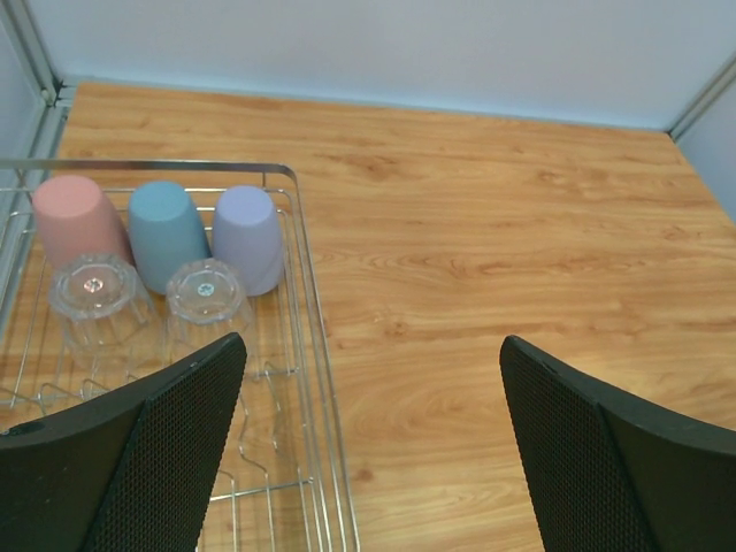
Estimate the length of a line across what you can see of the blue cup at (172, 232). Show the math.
Physical span ≈ 6.7 cm
Endpoints: (132, 246), (201, 223)
Span in pixels = √((201 − 132)² + (246 − 223)²) = 73 px
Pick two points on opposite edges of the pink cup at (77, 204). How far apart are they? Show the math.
Physical span ≈ 7.0 cm
Endpoints: (72, 176), (86, 253)
Span in pixels = √((86 − 72)² + (253 − 176)²) = 78 px
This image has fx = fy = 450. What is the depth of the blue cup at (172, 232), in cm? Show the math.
Depth = focal length × physical span ÷ span in pixels = 450 × 6.7 ÷ 73 = 41.3 cm
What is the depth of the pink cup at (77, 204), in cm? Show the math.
Depth = focal length × physical span ÷ span in pixels = 450 × 7.0 ÷ 78 = 40.4 cm
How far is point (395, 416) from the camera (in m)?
0.48
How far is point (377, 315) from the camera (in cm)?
54.8
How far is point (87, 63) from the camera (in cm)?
66.9
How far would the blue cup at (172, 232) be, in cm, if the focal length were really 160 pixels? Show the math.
Depth = focal length × physical span ÷ span in pixels = 160 × 6.7 ÷ 73 = 14.7 cm
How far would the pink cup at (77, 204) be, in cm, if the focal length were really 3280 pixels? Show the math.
Depth = focal length × physical span ÷ span in pixels = 3280 × 7.0 ÷ 78 = 294.4 cm
